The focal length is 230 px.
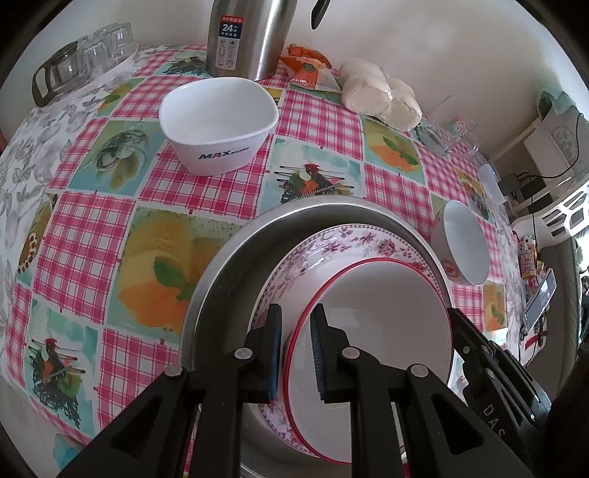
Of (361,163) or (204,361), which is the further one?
(361,163)

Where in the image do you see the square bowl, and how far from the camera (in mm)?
(219, 123), 228 mm

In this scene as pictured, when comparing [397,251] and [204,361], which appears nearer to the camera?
[204,361]

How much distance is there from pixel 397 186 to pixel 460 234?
0.114m

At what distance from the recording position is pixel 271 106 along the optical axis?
0.604 ft

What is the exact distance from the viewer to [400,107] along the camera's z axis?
284 millimetres

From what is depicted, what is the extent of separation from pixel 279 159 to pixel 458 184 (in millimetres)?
355

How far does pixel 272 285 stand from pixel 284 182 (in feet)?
0.445

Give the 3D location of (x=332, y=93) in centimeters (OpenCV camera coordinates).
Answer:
(6.7, -27.6, 31.8)

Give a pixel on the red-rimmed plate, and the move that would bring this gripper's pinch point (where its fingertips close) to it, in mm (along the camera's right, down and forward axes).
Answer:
[371, 312], offset (59, 10, 28)

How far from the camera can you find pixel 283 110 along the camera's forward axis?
0.270 metres

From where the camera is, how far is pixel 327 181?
0.247 m

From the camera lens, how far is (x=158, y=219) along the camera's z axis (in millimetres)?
182

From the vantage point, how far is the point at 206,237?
0.626 feet

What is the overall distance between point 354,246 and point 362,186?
0.123m

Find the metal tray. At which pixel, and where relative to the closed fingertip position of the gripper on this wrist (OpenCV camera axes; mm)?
(221,264), offset (-40, -28, -10)

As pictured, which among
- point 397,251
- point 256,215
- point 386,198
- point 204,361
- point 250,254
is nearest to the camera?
point 204,361

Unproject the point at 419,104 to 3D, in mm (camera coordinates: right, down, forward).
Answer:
(338, -399, 440)

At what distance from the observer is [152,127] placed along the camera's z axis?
0.210m

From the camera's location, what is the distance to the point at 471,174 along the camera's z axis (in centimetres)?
38.9
